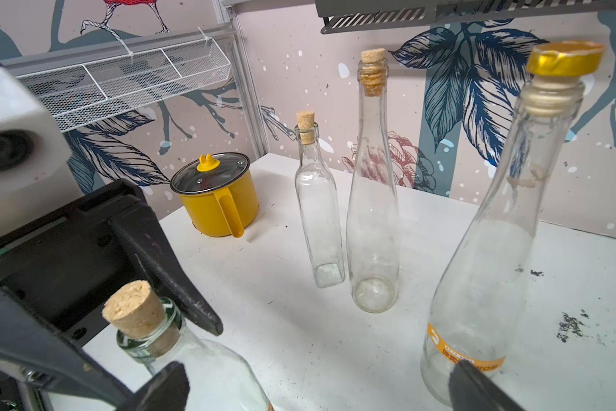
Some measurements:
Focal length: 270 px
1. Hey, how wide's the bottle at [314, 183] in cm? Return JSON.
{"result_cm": 5.4}
